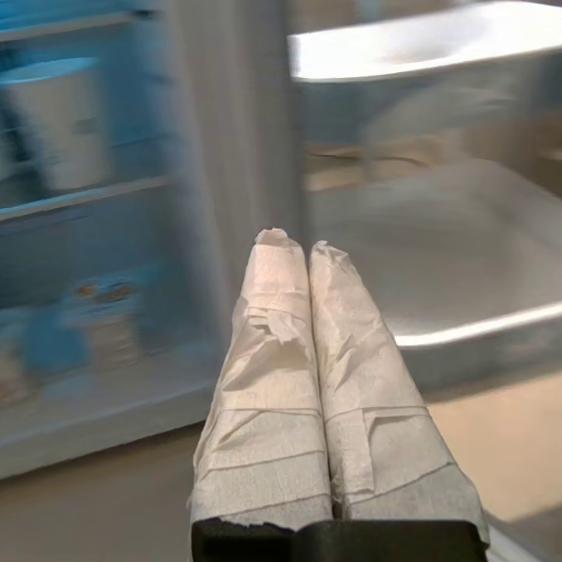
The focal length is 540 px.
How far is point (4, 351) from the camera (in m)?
0.47
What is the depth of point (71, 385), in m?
0.46
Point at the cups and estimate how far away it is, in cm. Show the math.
Pixel: (57, 120)
Edge pixels: (43, 62), (63, 191)
Apparent size = sqrt((63 - 43)**2 + (191 - 62)**2) = 131 px
Actual size ~ 9.8 cm
Distance from the camera = focal length * actual size / apparent size = 540 * 9.8 / 131 = 40.4 cm
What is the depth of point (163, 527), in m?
0.40
